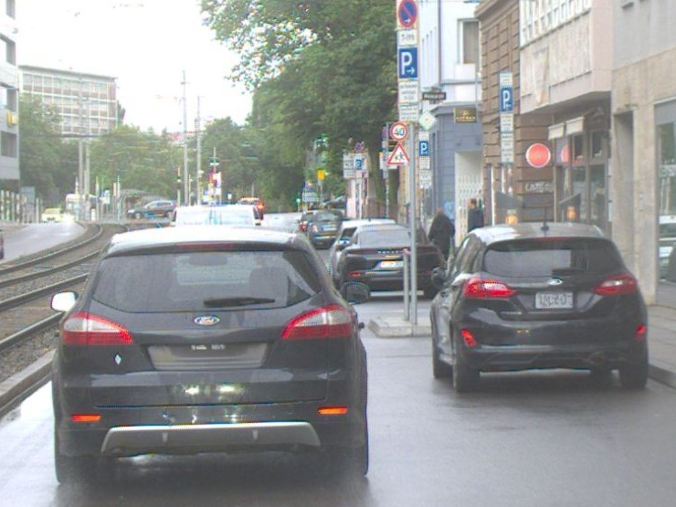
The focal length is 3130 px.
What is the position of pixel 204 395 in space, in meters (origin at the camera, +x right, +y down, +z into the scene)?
(-0.71, 0.75, 16.72)

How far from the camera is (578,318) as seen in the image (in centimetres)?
2683

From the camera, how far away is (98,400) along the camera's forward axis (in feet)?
55.2

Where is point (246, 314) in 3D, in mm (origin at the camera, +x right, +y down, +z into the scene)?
(-492, 324, 16740)

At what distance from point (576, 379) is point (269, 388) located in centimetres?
1131

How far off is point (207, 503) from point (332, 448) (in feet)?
2.82

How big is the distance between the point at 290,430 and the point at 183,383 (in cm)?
64

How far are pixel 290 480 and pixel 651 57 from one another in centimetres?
3364

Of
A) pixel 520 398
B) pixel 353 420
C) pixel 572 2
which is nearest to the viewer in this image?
pixel 353 420

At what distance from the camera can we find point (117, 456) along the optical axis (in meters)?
16.8

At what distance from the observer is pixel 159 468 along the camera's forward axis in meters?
16.6

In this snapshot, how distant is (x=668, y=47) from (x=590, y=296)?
21.5 m

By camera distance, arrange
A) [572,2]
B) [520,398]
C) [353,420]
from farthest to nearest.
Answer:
[572,2] → [520,398] → [353,420]

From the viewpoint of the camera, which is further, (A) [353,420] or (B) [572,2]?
(B) [572,2]

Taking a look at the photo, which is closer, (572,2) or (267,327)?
(267,327)

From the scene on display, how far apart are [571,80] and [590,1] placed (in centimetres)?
274

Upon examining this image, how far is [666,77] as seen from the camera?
47.9m

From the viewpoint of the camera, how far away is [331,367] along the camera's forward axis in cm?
1680

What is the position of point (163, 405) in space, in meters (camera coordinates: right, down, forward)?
(-0.94, 0.81, 16.82)

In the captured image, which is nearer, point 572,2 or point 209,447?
point 209,447

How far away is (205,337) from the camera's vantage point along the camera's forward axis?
16684 millimetres

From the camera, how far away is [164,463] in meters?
16.9

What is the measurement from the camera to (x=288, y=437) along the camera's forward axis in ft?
54.9
